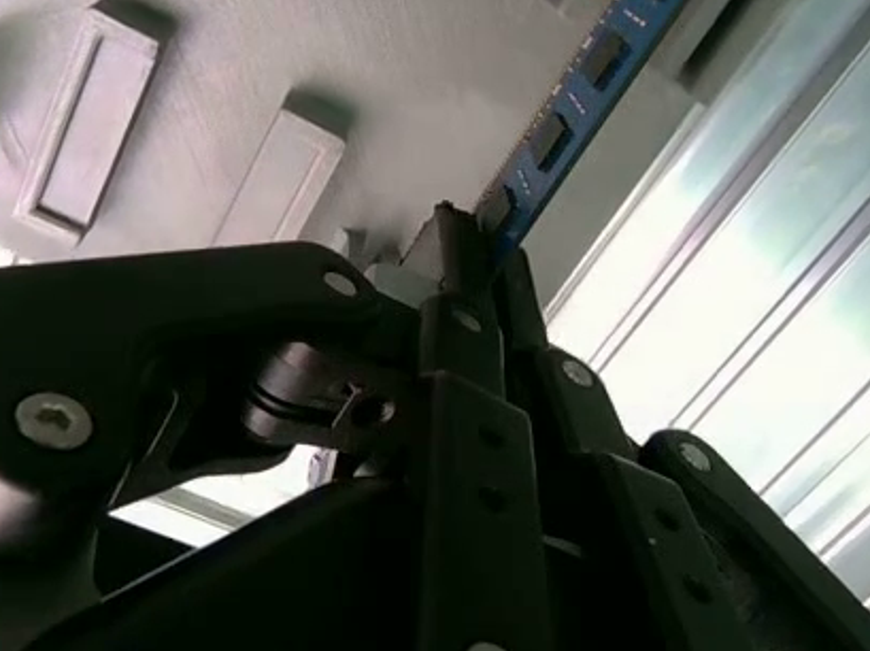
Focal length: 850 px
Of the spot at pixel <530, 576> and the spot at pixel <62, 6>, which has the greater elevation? The spot at pixel <530, 576>.
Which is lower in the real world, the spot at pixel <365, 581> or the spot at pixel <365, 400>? The spot at pixel <365, 400>.
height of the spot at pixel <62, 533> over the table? About 15.2 cm.
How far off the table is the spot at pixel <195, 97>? About 0.0 cm.
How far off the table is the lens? About 20.6 cm.
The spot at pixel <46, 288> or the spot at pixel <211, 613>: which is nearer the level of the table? The spot at pixel <46, 288>.
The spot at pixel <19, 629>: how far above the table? About 15.9 cm.
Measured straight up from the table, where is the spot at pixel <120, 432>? About 14.4 cm.
